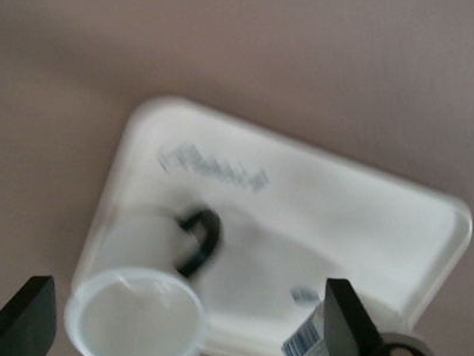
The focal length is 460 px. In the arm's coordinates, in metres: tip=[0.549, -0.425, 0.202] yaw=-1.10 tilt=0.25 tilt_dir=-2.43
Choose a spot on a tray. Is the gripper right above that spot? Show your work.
Tray: pixel (368, 219)
Spot straight below the gripper: (188, 127)
Error right in the image ≈ 0.151 m
Error up in the image ≈ -0.091 m
Image right, in the arm's axes = (cos(yaw), sin(yaw)) = (cos(-1.10), sin(-1.10)) = (0.454, -0.891)
Image up, in the arm's axes = (-sin(yaw), cos(yaw)) = (0.891, 0.454)
Move = error right * image right + error up * image up = 0.151 * (0.454, -0.891) + (-0.091) * (0.891, 0.454) = (-0.013, -0.176) m
Goal = tip + move = (0.549, -0.425) + (-0.013, -0.176) = (0.536, -0.601) m
Length of the move = sqrt((-0.013)^2 + (-0.176)^2) = 0.176 m
Lined up (within 0.02 m)? 0.176 >= 0.02, so no
